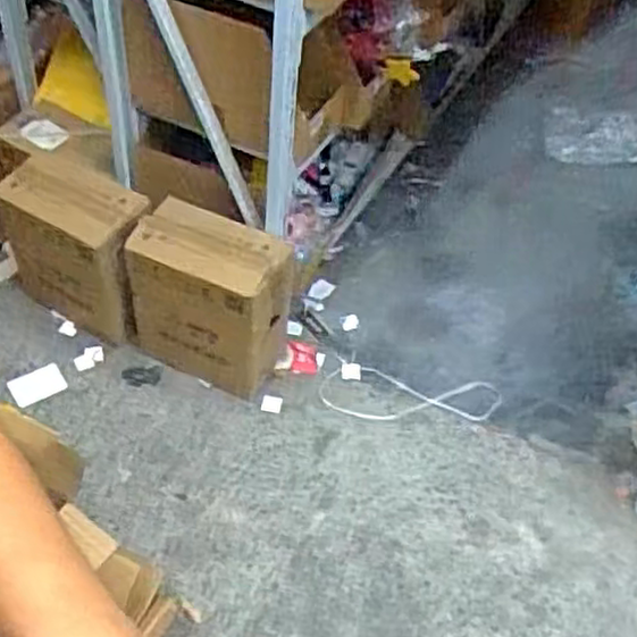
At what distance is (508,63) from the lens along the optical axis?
9.188 feet

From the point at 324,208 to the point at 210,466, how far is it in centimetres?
67.7

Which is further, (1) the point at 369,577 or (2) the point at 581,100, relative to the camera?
(2) the point at 581,100

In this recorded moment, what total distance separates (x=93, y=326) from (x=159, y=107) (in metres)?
0.53

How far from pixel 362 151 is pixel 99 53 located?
749 mm

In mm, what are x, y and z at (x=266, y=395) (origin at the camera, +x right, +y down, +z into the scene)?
(-117, 173, 1831)

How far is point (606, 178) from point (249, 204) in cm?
126.5

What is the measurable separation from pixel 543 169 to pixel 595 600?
4.360ft

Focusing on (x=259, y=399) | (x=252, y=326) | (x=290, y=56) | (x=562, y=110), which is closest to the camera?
(x=290, y=56)

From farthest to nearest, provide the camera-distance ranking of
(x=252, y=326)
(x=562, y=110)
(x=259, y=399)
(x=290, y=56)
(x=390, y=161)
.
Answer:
(x=562, y=110), (x=390, y=161), (x=259, y=399), (x=252, y=326), (x=290, y=56)

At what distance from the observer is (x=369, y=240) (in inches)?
84.90

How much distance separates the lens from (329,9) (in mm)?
1471

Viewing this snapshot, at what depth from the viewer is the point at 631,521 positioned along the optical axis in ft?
5.67

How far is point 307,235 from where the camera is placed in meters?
1.87

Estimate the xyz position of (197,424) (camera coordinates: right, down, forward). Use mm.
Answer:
(-268, 233, 1787)

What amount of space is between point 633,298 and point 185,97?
4.117 feet

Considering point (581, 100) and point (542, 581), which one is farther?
point (581, 100)

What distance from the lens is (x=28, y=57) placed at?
2.02 meters

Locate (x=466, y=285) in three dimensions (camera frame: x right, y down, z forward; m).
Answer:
(0.381, -0.083, 2.203)

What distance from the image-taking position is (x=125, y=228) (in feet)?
5.56

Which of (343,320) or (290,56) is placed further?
(343,320)

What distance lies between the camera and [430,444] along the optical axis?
1.81 m

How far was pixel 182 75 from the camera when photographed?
1.65 metres
